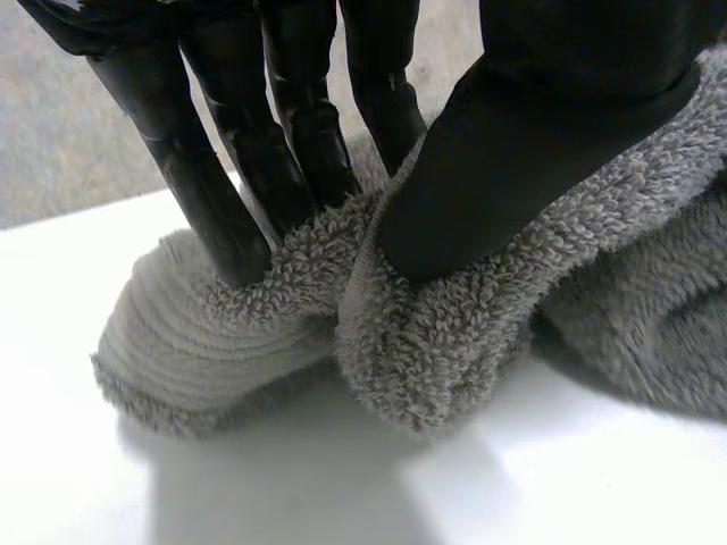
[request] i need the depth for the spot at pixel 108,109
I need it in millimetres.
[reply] ~546 millimetres
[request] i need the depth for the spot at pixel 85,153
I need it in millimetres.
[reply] ~553 millimetres
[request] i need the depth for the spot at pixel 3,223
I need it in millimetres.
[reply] ~547 millimetres
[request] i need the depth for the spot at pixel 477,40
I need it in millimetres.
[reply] ~690 millimetres
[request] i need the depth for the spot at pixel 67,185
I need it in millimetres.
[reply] ~558 millimetres
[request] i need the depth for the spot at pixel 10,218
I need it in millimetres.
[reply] ~548 millimetres
